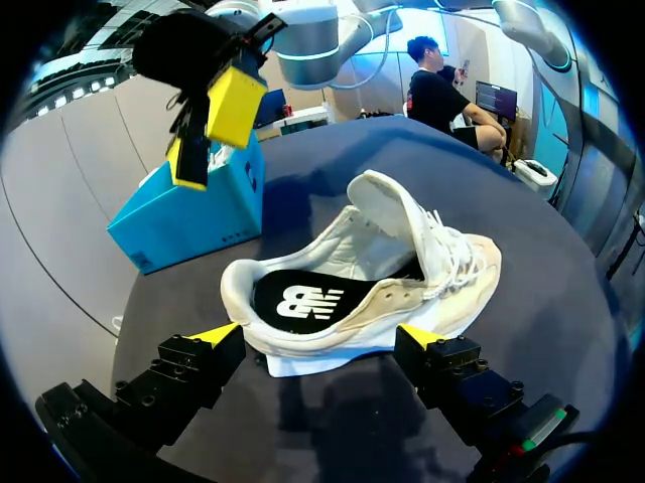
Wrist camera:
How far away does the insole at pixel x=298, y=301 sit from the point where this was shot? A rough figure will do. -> 17 cm
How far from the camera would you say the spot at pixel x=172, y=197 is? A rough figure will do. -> 26 cm
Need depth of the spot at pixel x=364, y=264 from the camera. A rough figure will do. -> 20 cm
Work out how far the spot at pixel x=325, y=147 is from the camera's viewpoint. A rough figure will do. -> 61 cm
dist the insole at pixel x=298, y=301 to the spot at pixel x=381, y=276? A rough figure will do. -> 9 cm
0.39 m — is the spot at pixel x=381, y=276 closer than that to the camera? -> yes
